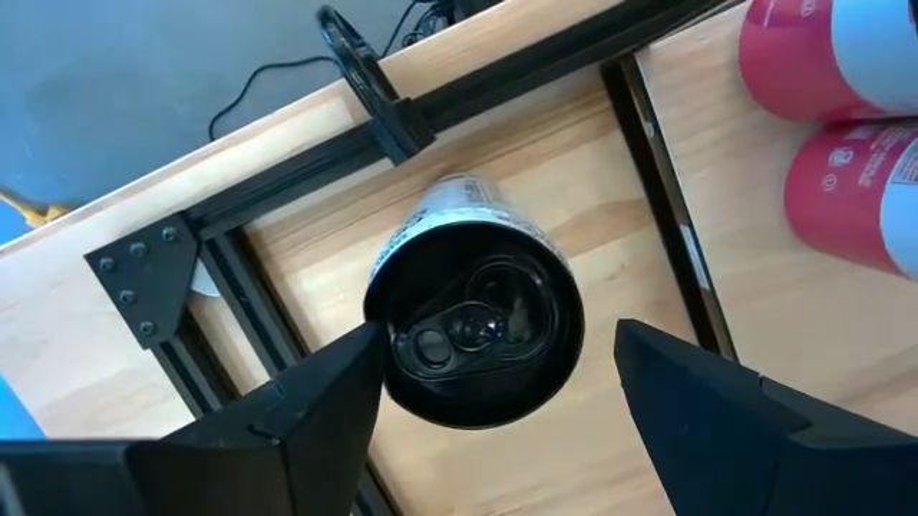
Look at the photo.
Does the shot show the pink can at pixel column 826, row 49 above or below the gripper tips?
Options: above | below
above
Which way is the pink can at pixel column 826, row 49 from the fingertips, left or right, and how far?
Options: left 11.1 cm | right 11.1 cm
right 11.1 cm
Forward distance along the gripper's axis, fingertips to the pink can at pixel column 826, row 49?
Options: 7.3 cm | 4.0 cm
7.3 cm
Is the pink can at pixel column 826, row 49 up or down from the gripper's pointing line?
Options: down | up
up
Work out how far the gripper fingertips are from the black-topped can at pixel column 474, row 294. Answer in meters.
0.014 m
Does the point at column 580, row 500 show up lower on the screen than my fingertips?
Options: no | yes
yes
